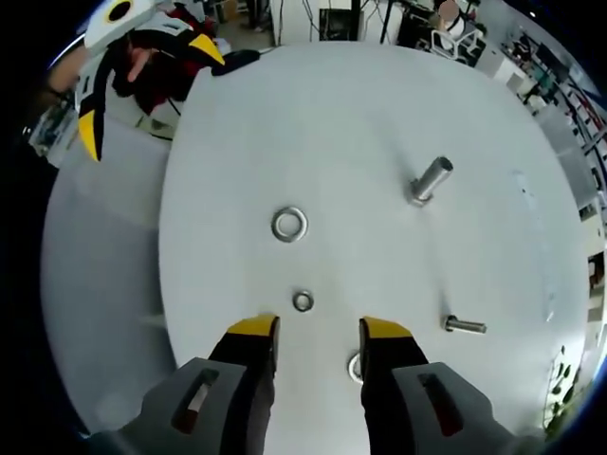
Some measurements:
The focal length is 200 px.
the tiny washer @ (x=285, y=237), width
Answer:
0.035 meters
